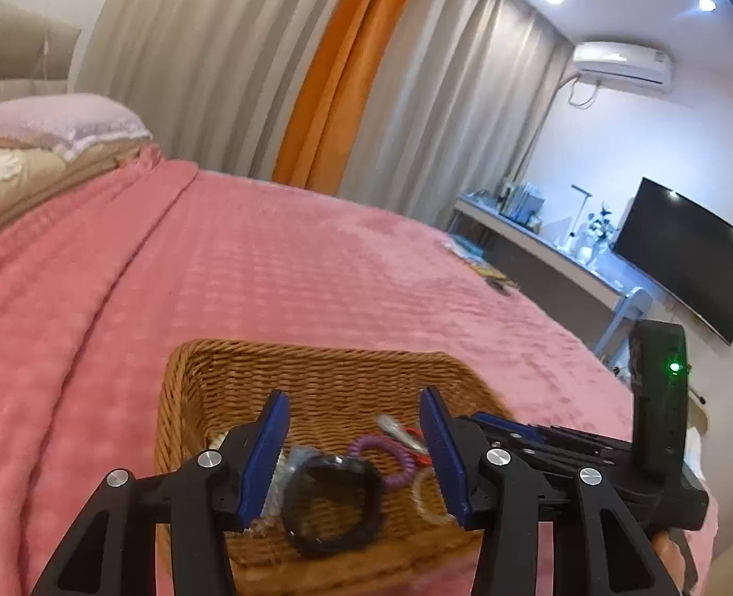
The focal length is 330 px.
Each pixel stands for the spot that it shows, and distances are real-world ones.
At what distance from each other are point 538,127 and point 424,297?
2.363 meters

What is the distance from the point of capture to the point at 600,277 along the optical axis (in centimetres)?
121.3

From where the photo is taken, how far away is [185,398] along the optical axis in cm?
17.8

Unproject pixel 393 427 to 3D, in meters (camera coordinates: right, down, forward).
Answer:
(0.024, 0.111, 0.265)

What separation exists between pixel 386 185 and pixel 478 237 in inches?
34.43

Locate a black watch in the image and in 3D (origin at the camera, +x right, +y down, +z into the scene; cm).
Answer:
[333, 509], at (-2.1, 13.9, 18.0)

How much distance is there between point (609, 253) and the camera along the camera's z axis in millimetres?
1598

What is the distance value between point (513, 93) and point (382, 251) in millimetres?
2107

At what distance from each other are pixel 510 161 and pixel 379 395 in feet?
8.274

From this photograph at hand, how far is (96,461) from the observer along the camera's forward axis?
142 millimetres

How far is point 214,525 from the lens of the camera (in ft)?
0.169

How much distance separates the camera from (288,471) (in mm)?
181

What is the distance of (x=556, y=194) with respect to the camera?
6.496ft

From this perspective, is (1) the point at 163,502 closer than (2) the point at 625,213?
Yes

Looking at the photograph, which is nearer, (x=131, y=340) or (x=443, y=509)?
(x=443, y=509)

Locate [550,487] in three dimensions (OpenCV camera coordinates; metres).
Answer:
(0.051, 0.050, 0.067)

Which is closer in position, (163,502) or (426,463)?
(163,502)

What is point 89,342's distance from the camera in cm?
22.4
